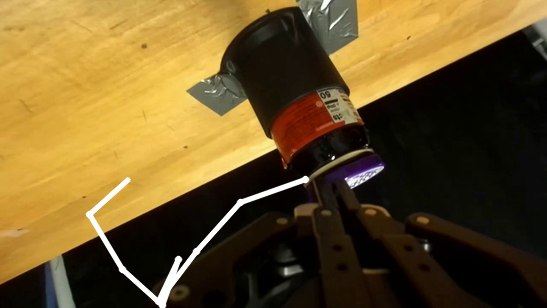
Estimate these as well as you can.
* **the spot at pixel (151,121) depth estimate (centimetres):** 30.5
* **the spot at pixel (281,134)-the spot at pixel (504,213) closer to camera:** spot at pixel (281,134)
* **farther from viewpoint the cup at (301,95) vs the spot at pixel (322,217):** cup at (301,95)
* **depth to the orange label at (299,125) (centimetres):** 23.6
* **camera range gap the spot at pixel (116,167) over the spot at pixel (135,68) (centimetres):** 12.1
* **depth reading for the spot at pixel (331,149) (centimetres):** 23.1
